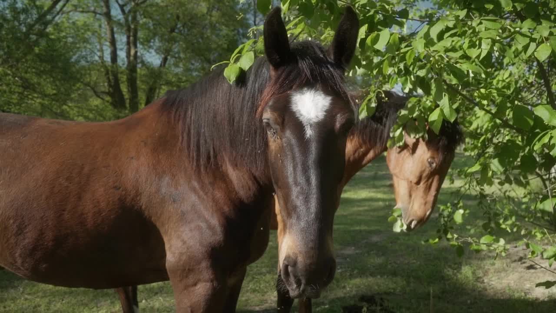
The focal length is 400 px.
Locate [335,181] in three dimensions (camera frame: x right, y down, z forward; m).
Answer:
(0.24, 0.10, 1.71)

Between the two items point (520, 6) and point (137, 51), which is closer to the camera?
point (520, 6)

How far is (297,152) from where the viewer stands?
1.62m

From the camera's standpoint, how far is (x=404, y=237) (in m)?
7.32

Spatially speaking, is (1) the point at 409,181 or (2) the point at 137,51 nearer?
(1) the point at 409,181

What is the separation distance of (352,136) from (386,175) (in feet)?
50.7

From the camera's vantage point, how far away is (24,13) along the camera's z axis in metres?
8.59

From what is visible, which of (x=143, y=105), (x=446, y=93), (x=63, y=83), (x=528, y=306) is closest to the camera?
(x=446, y=93)

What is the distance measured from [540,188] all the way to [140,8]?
13689mm

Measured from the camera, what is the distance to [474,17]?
2395 mm

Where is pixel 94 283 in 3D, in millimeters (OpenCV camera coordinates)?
(-1056, 731, 2324)

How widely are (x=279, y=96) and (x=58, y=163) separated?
1.36m

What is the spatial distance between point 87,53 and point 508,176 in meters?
12.1

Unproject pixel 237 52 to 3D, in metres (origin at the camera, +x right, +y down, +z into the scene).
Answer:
(-0.22, -0.57, 2.21)

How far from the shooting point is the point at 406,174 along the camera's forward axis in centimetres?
409

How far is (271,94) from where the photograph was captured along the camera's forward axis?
178 centimetres

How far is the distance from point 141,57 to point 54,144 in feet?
44.2

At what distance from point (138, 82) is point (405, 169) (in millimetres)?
12248

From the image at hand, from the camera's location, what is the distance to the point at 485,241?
2.55 meters

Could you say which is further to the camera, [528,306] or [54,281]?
[528,306]

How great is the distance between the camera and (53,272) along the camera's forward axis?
7.42 ft

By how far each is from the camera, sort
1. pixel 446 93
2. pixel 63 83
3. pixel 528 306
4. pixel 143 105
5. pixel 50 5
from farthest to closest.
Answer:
pixel 143 105
pixel 50 5
pixel 63 83
pixel 528 306
pixel 446 93

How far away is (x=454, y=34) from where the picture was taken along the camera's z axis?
223 centimetres
